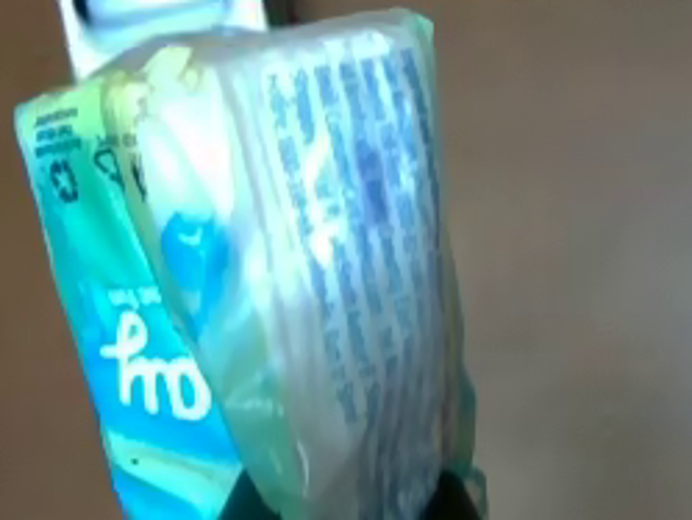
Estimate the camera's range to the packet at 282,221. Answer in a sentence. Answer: Relative to the camera, the packet at 282,221 sits at a depth of 78mm.
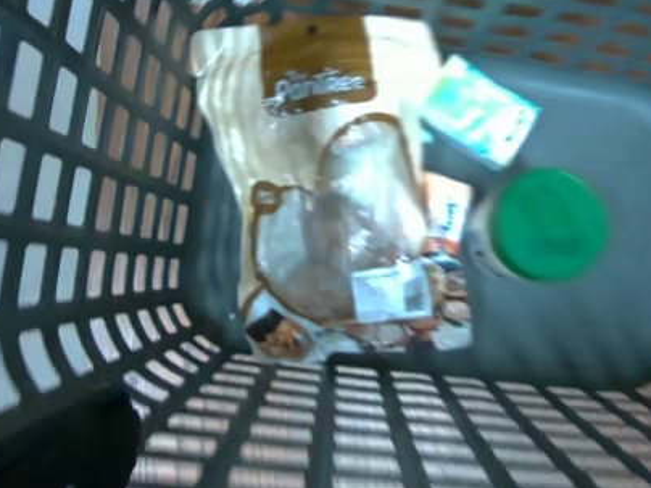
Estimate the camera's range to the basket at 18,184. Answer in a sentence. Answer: Relative to the camera, the basket at 18,184 sits at a depth of 203mm.
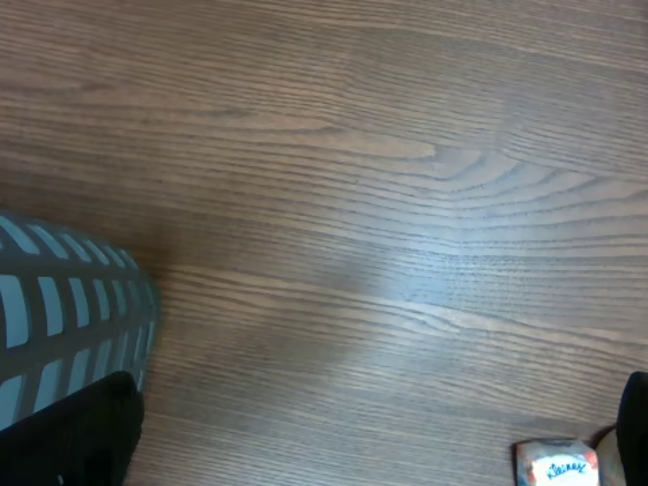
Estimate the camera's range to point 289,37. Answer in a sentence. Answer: Relative to the camera, point 289,37 sits at a depth of 345mm.
